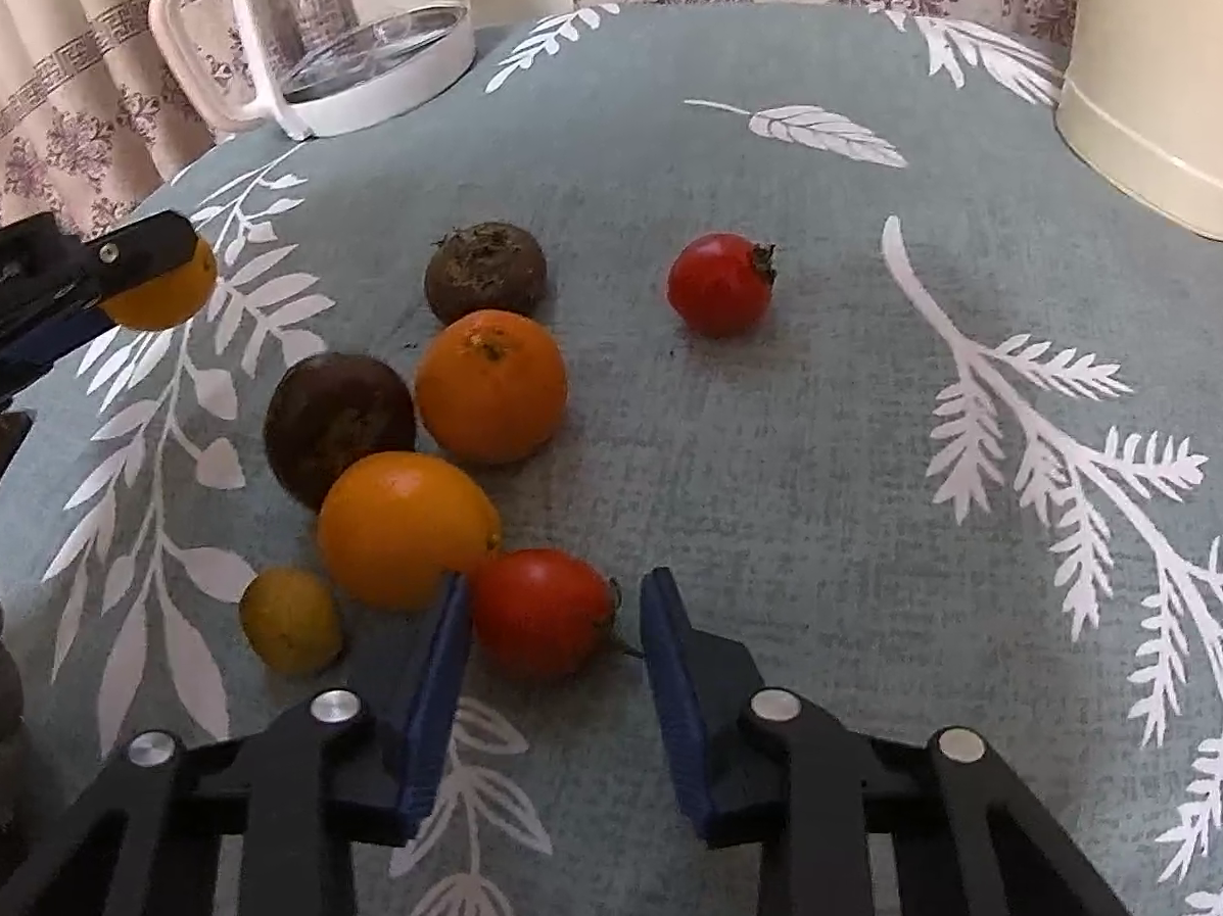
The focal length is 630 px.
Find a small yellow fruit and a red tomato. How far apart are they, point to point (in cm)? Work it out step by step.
Small yellow fruit: at (291, 619), depth ≈ 12.7 cm
Red tomato: at (541, 612), depth ≈ 11.6 cm
Gap in the image plane ≈ 5.6 cm
Depth gap = 12.7 − 11.6 = 1.1 cm
Straight-line distance = √(gap in the image plane² + depth gap²) = √(5.6² + 1.1²) = 5.7 cm
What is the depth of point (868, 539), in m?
0.126
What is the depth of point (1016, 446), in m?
0.127
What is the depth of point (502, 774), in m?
0.114
